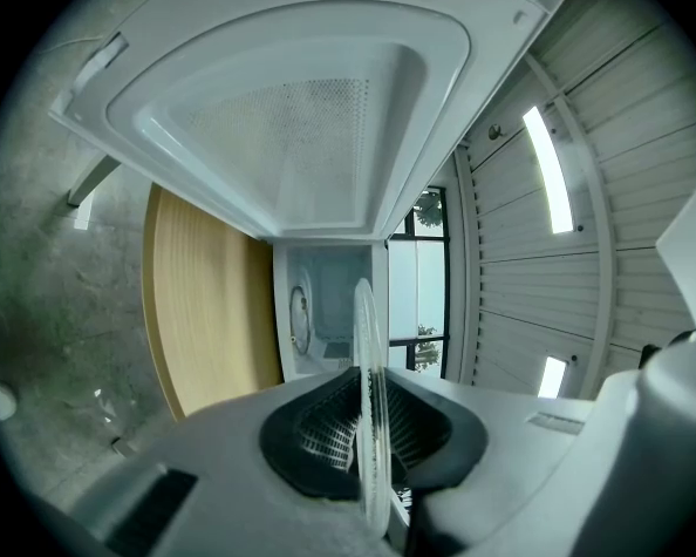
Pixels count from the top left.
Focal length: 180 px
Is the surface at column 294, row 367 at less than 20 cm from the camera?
No.
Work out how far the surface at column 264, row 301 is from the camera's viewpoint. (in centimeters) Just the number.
33.4
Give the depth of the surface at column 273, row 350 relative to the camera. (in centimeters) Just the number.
35.5
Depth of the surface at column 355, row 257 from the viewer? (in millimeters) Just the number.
399
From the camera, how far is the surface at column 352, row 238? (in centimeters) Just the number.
34.2
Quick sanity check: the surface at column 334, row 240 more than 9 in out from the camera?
Yes.
